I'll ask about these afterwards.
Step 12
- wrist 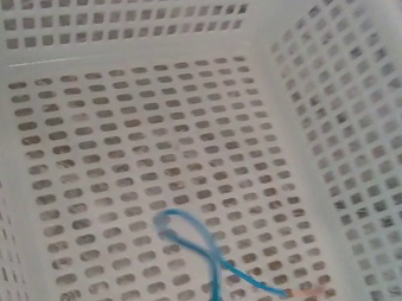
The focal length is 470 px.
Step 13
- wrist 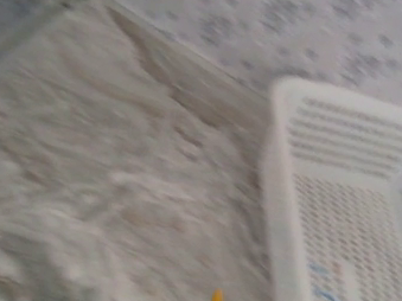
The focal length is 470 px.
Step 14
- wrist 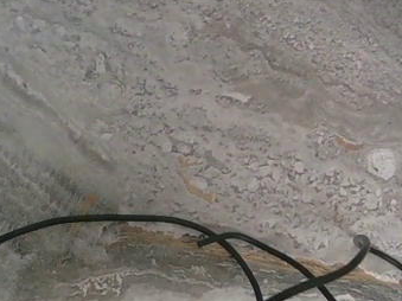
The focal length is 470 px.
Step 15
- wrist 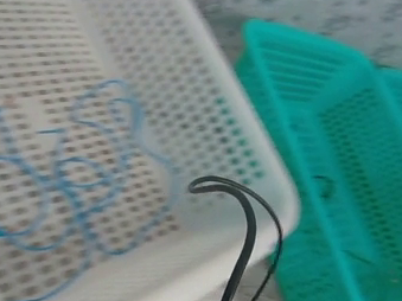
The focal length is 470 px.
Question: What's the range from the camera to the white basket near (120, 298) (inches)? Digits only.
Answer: 10.9

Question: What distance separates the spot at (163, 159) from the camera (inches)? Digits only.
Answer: 17.4

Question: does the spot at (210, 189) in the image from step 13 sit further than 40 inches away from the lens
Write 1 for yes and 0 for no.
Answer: 0

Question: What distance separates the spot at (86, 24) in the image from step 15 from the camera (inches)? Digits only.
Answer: 18.6

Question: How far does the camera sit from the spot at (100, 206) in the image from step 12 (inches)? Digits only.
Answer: 10.9

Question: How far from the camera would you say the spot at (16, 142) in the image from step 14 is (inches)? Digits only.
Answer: 5.1

